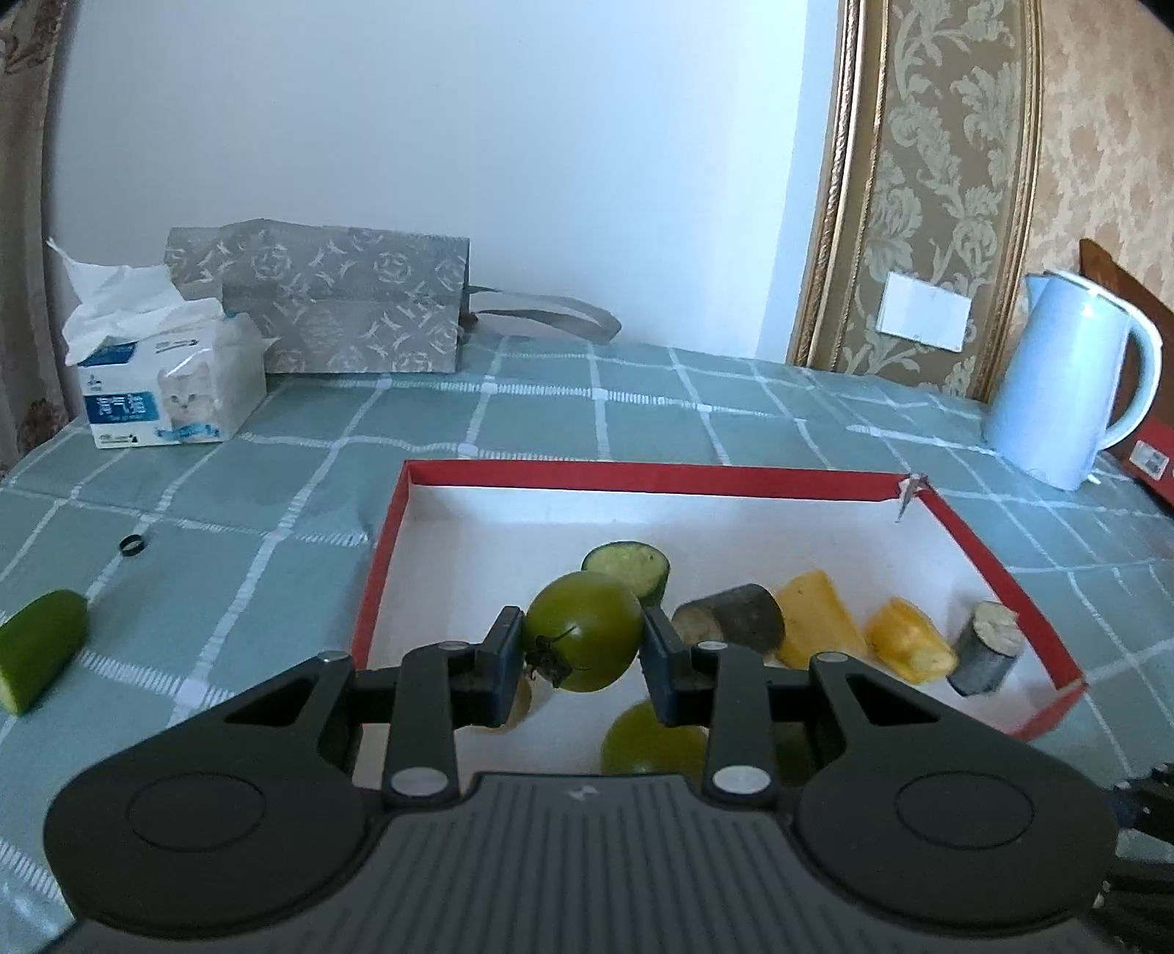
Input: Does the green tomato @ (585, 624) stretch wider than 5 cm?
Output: No.
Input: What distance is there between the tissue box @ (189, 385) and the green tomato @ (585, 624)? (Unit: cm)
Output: About 32.8 cm.
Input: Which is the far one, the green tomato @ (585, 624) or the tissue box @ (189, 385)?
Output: The tissue box.
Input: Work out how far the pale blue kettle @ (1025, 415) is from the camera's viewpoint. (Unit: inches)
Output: About 18.3 in.
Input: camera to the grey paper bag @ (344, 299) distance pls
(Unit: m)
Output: About 0.418 m.
